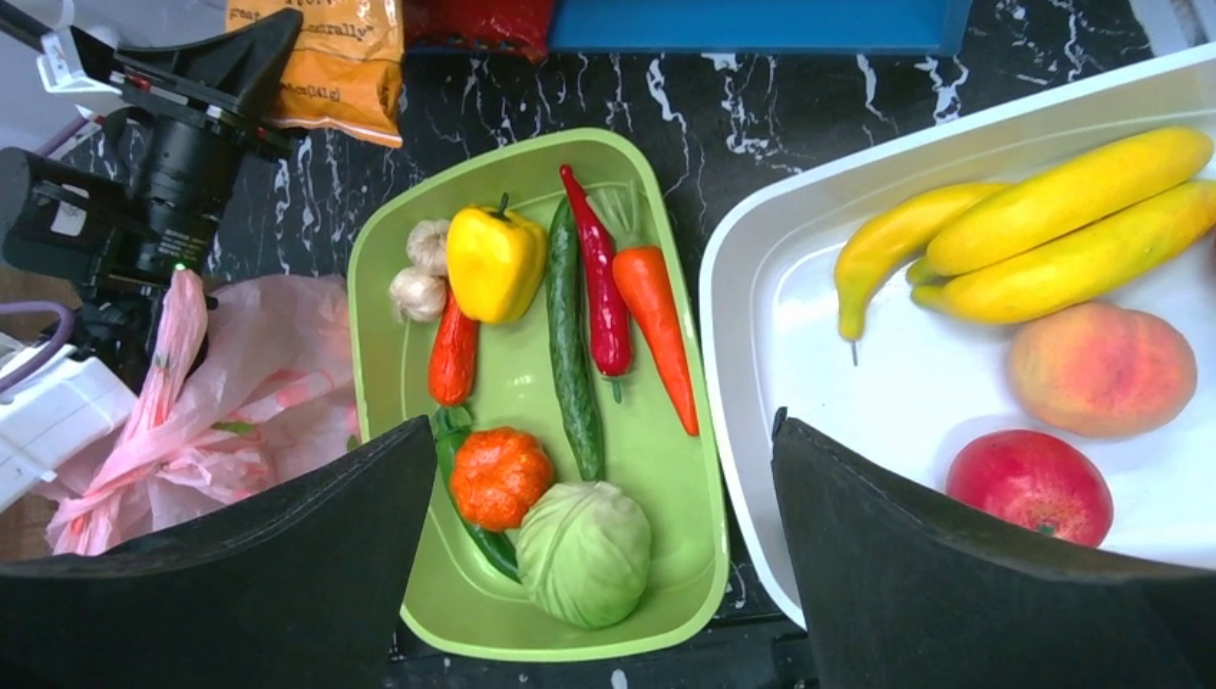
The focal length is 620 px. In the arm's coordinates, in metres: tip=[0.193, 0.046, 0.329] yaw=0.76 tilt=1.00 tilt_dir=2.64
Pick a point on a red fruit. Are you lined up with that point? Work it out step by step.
Red fruit: pixel (1024, 477)
Spot straight below the gripper: (793, 400)
Error right in the picture ≈ 0.128 m
Error up in the picture ≈ -0.038 m
Picture right, in the arm's axes = (cos(yaw), sin(yaw)) = (cos(0.76), sin(0.76)) = (0.725, 0.689)
Picture up, in the arm's axes = (-sin(yaw), cos(yaw)) = (-0.689, 0.725)
Move = error right * picture right + error up * picture up = 0.128 * (0.725, 0.689) + (-0.038) * (-0.689, 0.725) = (0.119, 0.061) m
Target = tip + move = (0.193, 0.046) + (0.119, 0.061) = (0.312, 0.107) m
Distance to move = sqrt(0.119^2 + 0.061^2) = 0.134 m
Lined up (within 0.02 m)? 0.134 >= 0.02, so no
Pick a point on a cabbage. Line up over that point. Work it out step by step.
Cabbage: pixel (584, 530)
Spot straight below the gripper: (793, 400)
Error right in the picture ≈ -0.125 m
Error up in the picture ≈ -0.085 m
Picture right, in the arm's axes = (cos(yaw), sin(yaw)) = (cos(0.76), sin(0.76)) = (0.725, 0.689)
Picture up, in the arm's axes = (-sin(yaw), cos(yaw)) = (-0.689, 0.725)
Move = error right * picture right + error up * picture up = -0.125 * (0.725, 0.689) + (-0.085) * (-0.689, 0.725) = (-0.032, -0.148) m
Target = tip + move = (0.193, 0.046) + (-0.032, -0.148) = (0.161, -0.102) m
Distance to move = sqrt((-0.032)^2 + (-0.148)^2) = 0.151 m
Lined up already (within 0.02 m)? 0.151 >= 0.02, so no
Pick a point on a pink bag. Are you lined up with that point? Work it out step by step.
Pink bag: pixel (243, 427)
Spot straight below the gripper: (793, 400)
Error right in the picture ≈ -0.347 m
Error up in the picture ≈ -0.017 m
Picture right, in the arm's axes = (cos(yaw), sin(yaw)) = (cos(0.76), sin(0.76)) = (0.725, 0.689)
Picture up, in the arm's axes = (-sin(yaw), cos(yaw)) = (-0.689, 0.725)
Move = error right * picture right + error up * picture up = -0.347 * (0.725, 0.689) + (-0.017) * (-0.689, 0.725) = (-0.240, -0.251) m
Target = tip + move = (0.193, 0.046) + (-0.240, -0.251) = (-0.047, -0.205) m
Distance to move = sqrt((-0.240)^2 + (-0.251)^2) = 0.347 m
Lined up (within 0.02 m)? 0.347 >= 0.02, so no
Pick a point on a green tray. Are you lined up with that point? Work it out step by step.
Green tray: pixel (471, 613)
Spot straight below the gripper: (793, 400)
Error right in the picture ≈ -0.245 m
Error up in the picture ≈ -0.170 m
Picture right, in the arm's axes = (cos(yaw), sin(yaw)) = (cos(0.76), sin(0.76)) = (0.725, 0.689)
Picture up, in the arm's axes = (-sin(yaw), cos(yaw)) = (-0.689, 0.725)
Move = error right * picture right + error up * picture up = -0.245 * (0.725, 0.689) + (-0.170) * (-0.689, 0.725) = (-0.060, -0.292) m
Target = tip + move = (0.193, 0.046) + (-0.060, -0.292) = (0.133, -0.246) m
Distance to move = sqrt((-0.060)^2 + (-0.292)^2) = 0.298 m
Lined up (within 0.02 m)? 0.298 >= 0.02, so no
